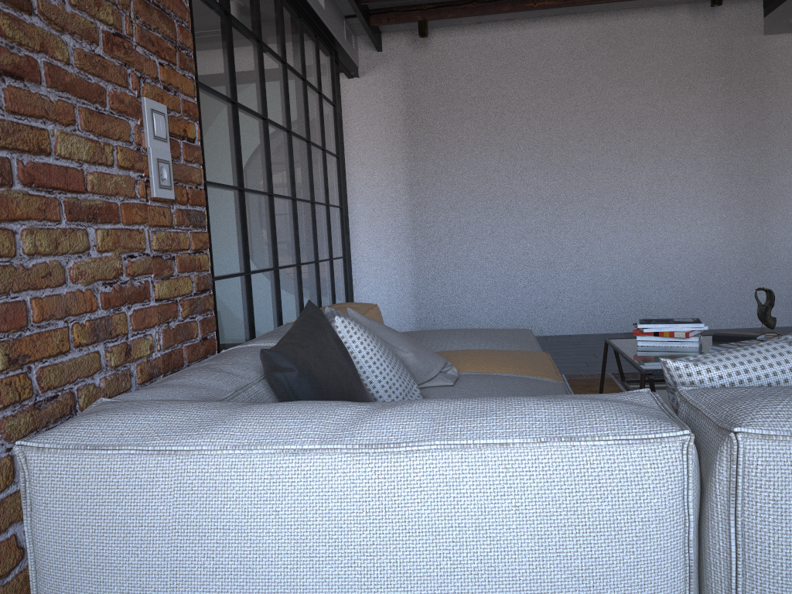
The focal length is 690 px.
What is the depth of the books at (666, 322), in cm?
300.0
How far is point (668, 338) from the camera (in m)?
2.998
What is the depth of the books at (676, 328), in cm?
300.2
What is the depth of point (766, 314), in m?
2.974
